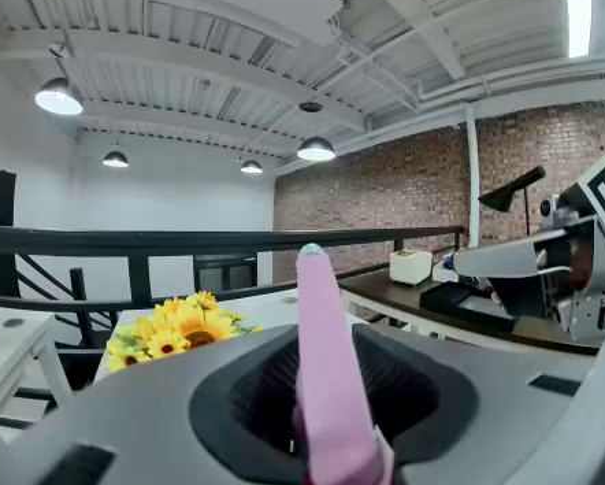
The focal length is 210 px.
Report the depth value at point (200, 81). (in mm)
About 2370 millimeters.

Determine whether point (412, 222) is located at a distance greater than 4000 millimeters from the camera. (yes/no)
No.

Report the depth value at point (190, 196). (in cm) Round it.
About 468 centimeters.

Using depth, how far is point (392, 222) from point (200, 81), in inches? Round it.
About 148 inches.

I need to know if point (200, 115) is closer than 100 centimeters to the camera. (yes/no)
No.

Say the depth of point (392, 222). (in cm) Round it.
About 328 centimeters.

